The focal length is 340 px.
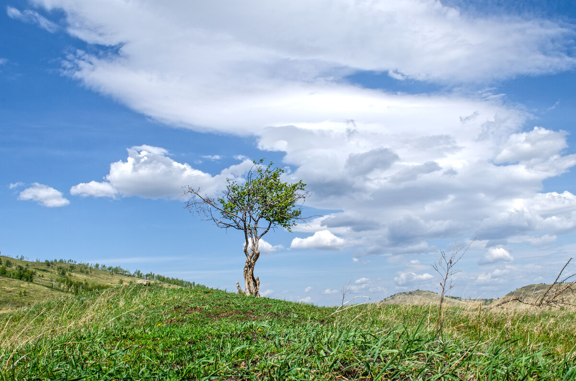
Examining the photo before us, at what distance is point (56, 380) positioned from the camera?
340 cm

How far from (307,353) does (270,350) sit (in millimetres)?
431

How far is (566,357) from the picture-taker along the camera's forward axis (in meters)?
3.54

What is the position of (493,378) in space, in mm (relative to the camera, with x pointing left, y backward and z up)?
(-1796, -3016, -1643)

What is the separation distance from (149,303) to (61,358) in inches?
301

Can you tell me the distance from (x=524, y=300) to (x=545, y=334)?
3442mm

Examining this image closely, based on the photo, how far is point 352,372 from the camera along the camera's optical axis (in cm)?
317

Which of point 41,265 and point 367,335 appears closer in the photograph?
point 367,335

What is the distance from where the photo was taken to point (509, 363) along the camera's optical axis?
11.3ft

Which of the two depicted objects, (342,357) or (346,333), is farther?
(346,333)

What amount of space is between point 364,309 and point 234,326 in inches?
294

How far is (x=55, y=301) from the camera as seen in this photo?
14.7 meters

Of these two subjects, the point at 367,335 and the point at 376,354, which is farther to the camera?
the point at 367,335

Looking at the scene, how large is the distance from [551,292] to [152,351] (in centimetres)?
1217

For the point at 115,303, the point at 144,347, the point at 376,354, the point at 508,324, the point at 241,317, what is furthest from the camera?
the point at 115,303

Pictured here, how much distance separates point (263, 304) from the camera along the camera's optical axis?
1151 cm

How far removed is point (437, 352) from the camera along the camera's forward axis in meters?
3.38

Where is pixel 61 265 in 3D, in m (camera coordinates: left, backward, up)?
(22.44, -34.16, -7.42)

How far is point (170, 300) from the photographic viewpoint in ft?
40.0

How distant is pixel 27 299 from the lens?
1911 centimetres

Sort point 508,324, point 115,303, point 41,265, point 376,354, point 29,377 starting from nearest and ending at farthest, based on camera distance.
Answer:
point 376,354
point 29,377
point 508,324
point 115,303
point 41,265

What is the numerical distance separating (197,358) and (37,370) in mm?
1847

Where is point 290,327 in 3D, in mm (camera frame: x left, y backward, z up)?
(-33, -5293, -2102)
